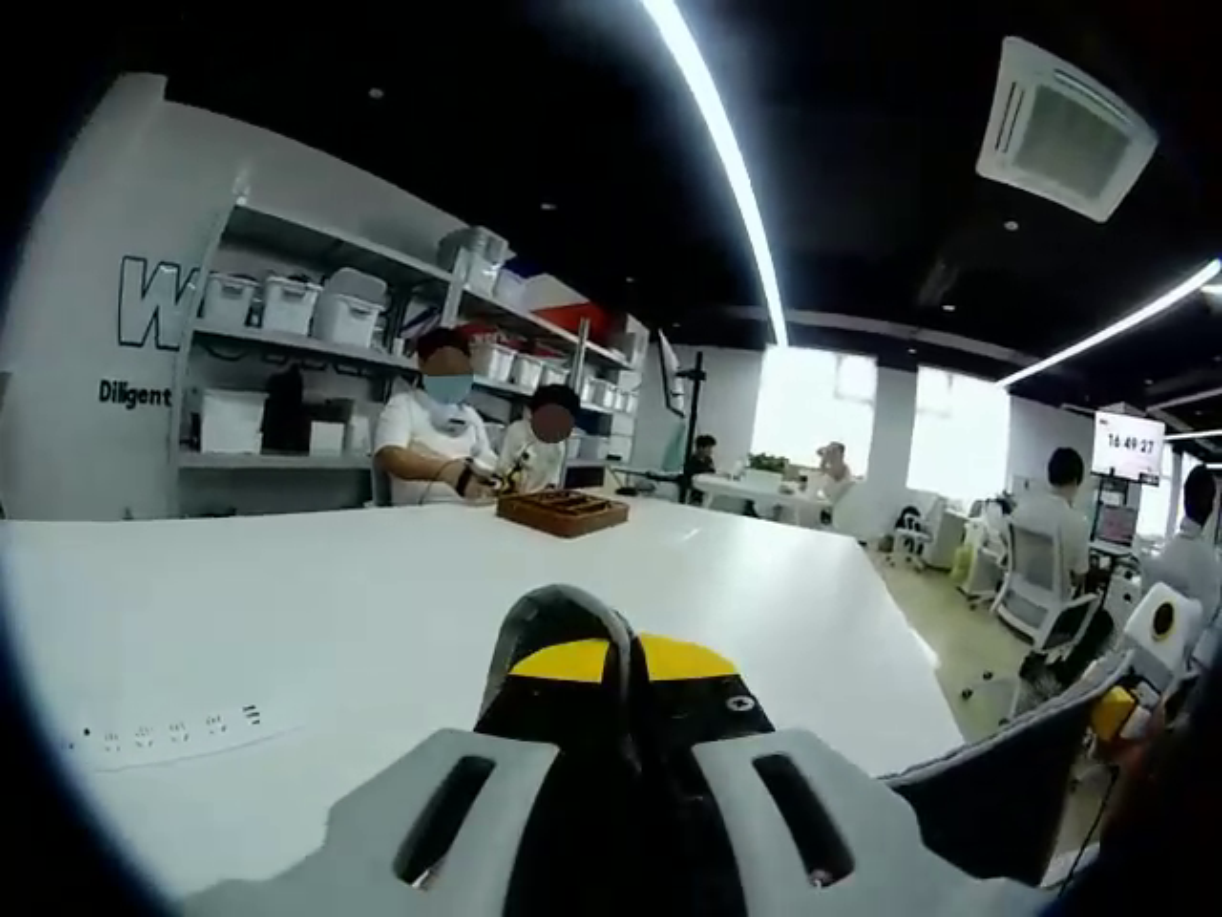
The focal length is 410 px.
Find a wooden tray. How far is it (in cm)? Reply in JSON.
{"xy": [566, 514], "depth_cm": 98.6}
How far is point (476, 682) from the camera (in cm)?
34.8
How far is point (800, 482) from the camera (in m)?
3.22
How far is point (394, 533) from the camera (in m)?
0.74
